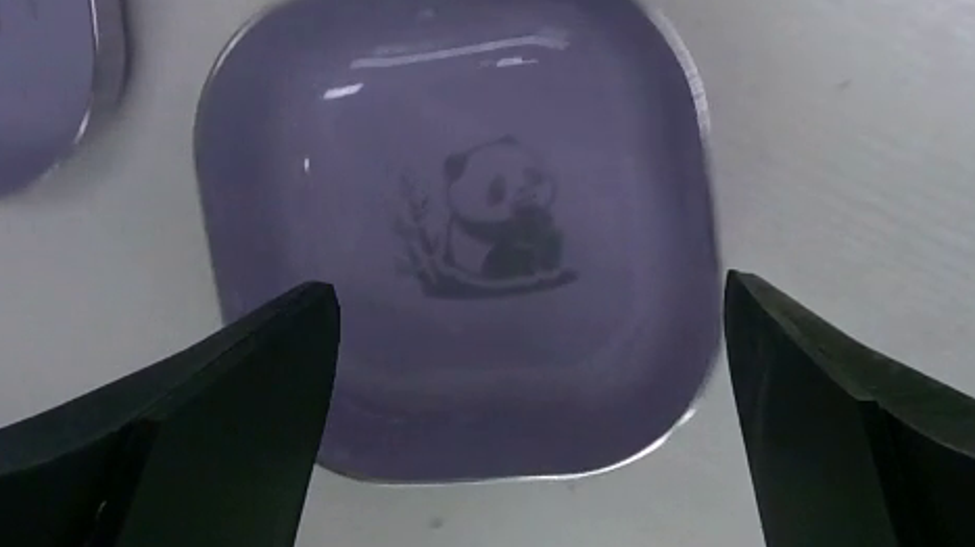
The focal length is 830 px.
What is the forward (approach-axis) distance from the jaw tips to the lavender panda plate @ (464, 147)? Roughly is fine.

I'd say 93 mm.

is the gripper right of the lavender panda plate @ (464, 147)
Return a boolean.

True

